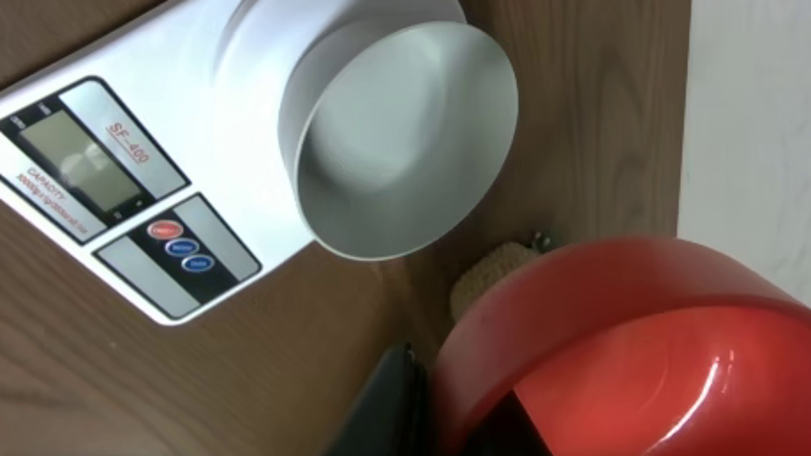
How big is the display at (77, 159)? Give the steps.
Physical size ~ 4.9 cm
Edge pixels: (39, 121), (121, 203)
Apparent size = sqrt((121 - 39)**2 + (203 - 121)**2) = 116 px
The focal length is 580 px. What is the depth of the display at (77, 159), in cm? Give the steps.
Distance = focal length * physical size / apparent size = 580 * 4.9 / 116 = 24.5 cm
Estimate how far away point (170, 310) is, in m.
0.306
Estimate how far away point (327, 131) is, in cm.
28.1
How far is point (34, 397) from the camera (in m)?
0.299
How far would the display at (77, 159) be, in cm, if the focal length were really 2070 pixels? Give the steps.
Distance = focal length * physical size / apparent size = 2070 * 4.9 / 116 = 87.4 cm
